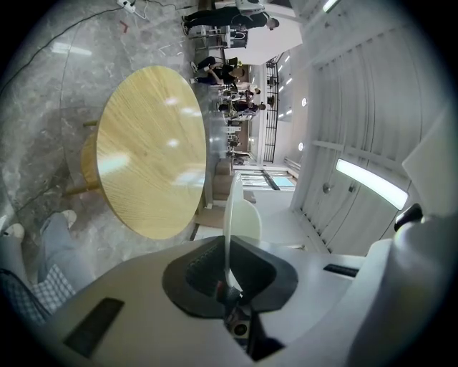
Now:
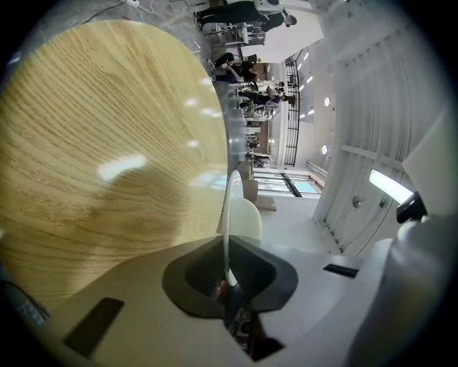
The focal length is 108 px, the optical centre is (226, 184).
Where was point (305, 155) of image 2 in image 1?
[283, 152]
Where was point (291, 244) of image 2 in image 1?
[271, 231]
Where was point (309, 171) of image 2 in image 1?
[287, 167]
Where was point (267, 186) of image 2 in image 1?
[247, 182]
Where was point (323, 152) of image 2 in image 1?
[300, 149]
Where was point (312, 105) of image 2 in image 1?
[290, 105]
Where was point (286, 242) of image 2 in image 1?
[267, 230]
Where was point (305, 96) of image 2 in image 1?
[284, 97]
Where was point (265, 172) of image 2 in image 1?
[246, 169]
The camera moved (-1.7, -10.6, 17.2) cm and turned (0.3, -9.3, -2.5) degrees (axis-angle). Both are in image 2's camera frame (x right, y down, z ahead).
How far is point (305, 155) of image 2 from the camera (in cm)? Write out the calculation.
In image 1: (283, 152)
Lens distortion: too large to triangulate
Depth ≈ 638.7 cm
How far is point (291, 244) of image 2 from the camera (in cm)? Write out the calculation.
In image 1: (271, 231)
Lens distortion: too large to triangulate
Depth ≈ 188.0 cm
